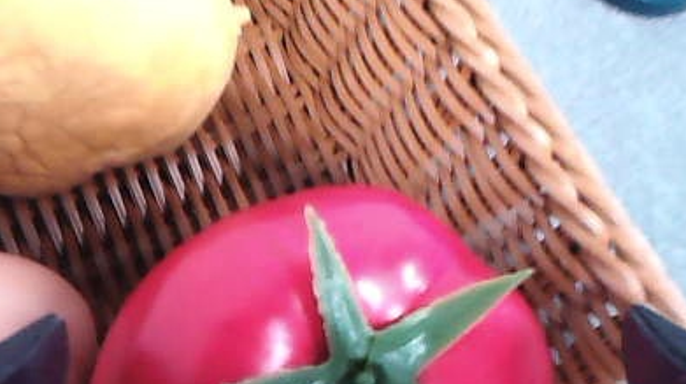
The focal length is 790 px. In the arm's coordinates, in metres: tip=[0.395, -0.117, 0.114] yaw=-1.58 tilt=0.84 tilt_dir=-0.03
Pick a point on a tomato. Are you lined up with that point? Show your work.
Tomato: at (327, 377)
Going straight down, the gripper lands at: (353, 342)
Error right in the image ≈ -0.004 m
Error up in the image ≈ -0.005 m
Image right, in the arm's axes = (cos(yaw), sin(yaw)) = (cos(-1.58), sin(-1.58)) = (-0.009, -1.000)
Image up, in the arm's axes = (-sin(yaw), cos(yaw)) = (1.000, -0.009)
Move = error right × image right + error up × image up = -0.004 × (-0.009, -1.000) + (-0.005) × (1.000, -0.009) = (-0.005, 0.004) m
Target = tip + move = (0.395, -0.117) + (-0.005, 0.004) = (0.390, -0.113) m
Distance to move = √((-0.005)² + 0.004²) = 0.006 m
Lined up (within 0.02 m)? 0.006 < 0.02, so yes
